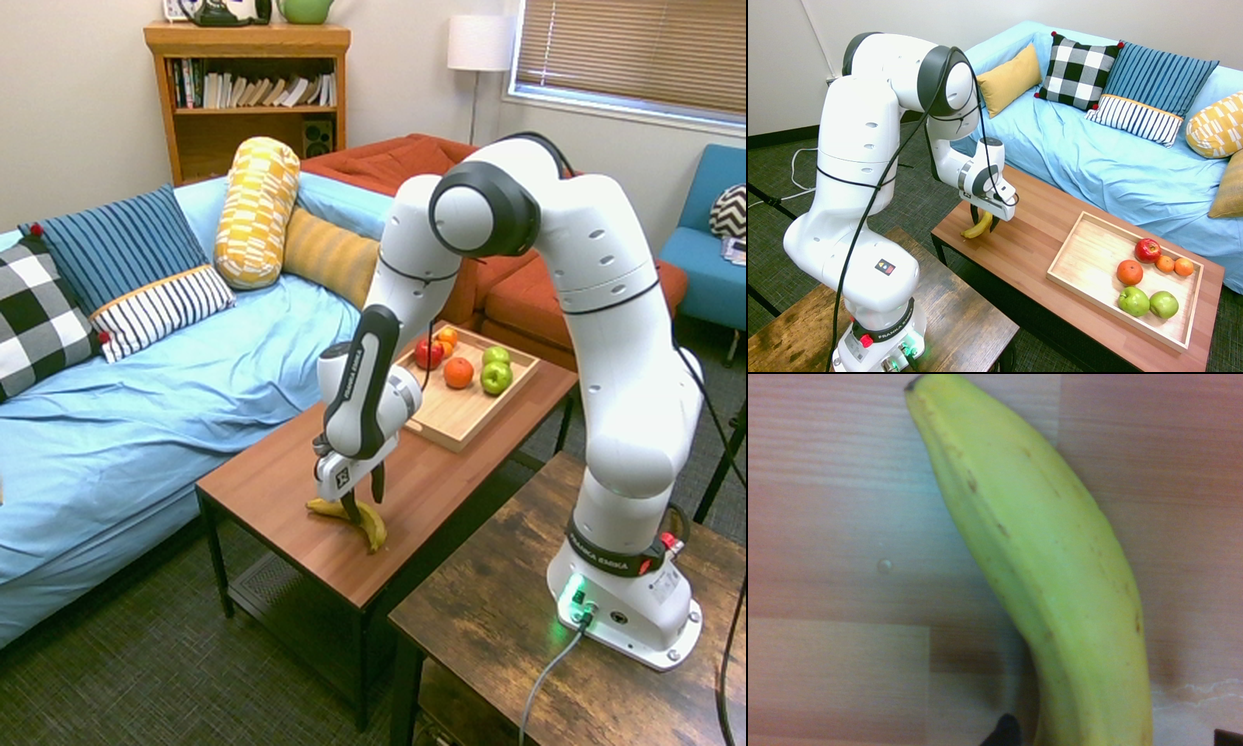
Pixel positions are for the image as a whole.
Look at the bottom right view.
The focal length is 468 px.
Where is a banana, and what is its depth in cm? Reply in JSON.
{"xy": [1050, 583], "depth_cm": 11.3}
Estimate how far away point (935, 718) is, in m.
0.16
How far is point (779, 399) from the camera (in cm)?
14.2
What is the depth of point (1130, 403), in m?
0.14
